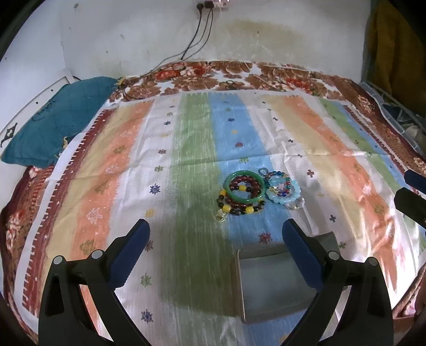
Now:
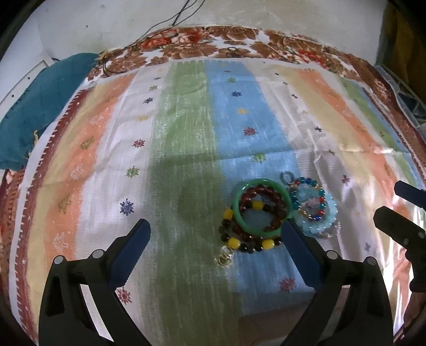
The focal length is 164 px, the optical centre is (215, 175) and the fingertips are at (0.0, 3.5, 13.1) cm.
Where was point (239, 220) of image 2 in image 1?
[229, 194]
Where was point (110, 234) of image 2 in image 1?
[142, 206]
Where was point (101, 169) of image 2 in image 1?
[135, 166]
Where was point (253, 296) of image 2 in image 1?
[240, 243]
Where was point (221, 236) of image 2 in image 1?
[218, 204]
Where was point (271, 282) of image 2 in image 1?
[253, 234]
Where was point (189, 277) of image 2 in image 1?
[196, 228]
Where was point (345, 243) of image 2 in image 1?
[311, 214]
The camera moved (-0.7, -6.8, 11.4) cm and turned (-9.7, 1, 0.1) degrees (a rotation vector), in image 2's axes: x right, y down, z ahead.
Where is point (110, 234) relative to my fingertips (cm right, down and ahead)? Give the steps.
Match in image 1: (142, 206)
Lens distortion: too large to triangulate
Depth ≈ 16.9 cm
Right of the camera ≈ -13.5 cm
Down from the camera ≈ 7.5 cm
Offset = (right, down, depth) - fingertips = (-13.5, 7.5, 16.9) - (0.0, 3.5, 13.1) = (-13.5, 4.0, 3.8) cm
Between the fingers? no
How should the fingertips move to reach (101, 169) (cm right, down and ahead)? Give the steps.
Match in image 1: (135, 166)
Lens distortion: significant, but it mostly cancels in the depth
With the camera's turn undone = (135, 166) rotated by (9.7, -1, -0.1) degrees = (129, 138)
Disparity in y = 138 - 169 = -31 px
Pixels from centre = 138 - 175 = -37 px
Depth = (focal length × move down - pixels from centre × move ahead) / disparity = (164 × (-6.8) - (-37) × 11.4) / (-31) = (-1115.2 - (-421.8)) / (-31) = -693.4 / (-31) = 22.4 cm
Right of the camera ≈ -18.9 cm
Down from the camera ≈ -1.0 cm
Offset = (right, down, depth) - fingertips = (-18.9, -1.0, 22.4) - (0.0, 3.5, 13.1) = (-18.9, -4.5, 9.3) cm
Between the fingers? no
